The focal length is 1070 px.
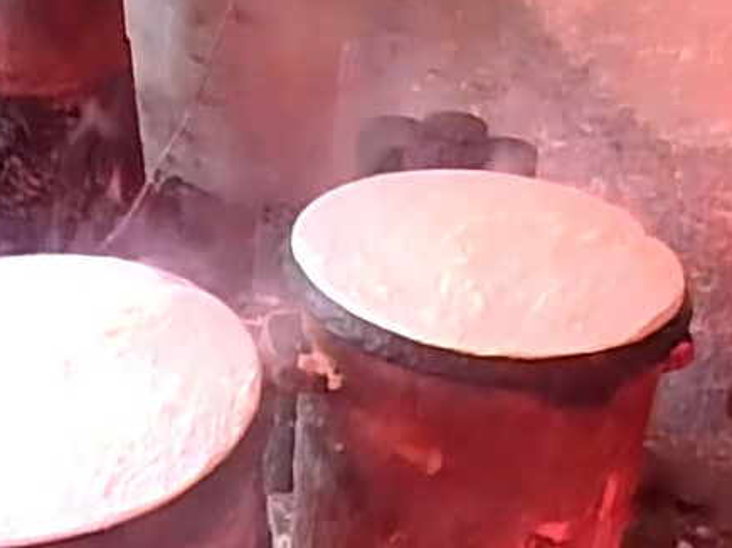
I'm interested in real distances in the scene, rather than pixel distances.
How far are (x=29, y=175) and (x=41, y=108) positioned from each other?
179 millimetres

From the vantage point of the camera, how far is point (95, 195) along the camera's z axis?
2457 mm

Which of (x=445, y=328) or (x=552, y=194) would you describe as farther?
(x=552, y=194)

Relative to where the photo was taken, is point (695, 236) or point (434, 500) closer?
point (434, 500)

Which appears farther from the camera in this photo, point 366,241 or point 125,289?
point 366,241

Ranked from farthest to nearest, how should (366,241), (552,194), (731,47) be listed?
(731,47) → (552,194) → (366,241)

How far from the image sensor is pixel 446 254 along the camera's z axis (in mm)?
1051

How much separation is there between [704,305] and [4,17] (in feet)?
4.700

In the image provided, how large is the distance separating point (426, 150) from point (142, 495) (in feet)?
3.035

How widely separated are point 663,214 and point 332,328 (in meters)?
1.075

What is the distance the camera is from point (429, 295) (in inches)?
39.17

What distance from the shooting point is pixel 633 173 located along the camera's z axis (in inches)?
75.57

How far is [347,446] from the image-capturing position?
106.1 cm

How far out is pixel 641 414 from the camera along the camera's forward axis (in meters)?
1.055

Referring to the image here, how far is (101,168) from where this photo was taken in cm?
242.5

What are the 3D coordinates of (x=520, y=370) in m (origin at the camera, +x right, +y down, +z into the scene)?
(0.133, 0.084, 0.939)

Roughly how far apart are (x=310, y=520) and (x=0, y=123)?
1438 millimetres

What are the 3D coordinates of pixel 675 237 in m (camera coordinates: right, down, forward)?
(0.537, -0.063, 1.907)

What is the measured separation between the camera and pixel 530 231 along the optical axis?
1.133 metres

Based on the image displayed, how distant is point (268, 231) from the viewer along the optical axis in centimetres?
154.6

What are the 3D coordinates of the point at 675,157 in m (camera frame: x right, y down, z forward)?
(0.528, -0.201, 1.875)

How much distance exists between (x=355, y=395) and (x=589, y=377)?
215mm

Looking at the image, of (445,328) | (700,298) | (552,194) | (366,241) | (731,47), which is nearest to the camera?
(445,328)
